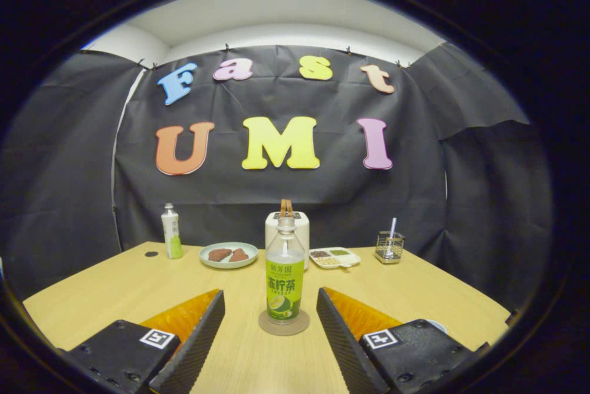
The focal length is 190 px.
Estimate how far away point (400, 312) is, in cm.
26.9
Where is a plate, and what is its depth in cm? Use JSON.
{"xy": [229, 255], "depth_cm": 63.5}
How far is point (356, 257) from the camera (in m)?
0.562
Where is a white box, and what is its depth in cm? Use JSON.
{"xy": [301, 230], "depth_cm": 50.3}
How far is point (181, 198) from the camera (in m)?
0.792
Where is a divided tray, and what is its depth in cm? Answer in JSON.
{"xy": [335, 257], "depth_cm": 58.7}
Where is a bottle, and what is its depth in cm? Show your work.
Position in the image: (285, 273)
Edges: (266, 269), (303, 269)
Apparent size = 303 − 266 = 37 px
Real size ≈ 5.7 cm
Depth = focal length × real size / apparent size = 190 × 5.7 / 37 = 29.3 cm
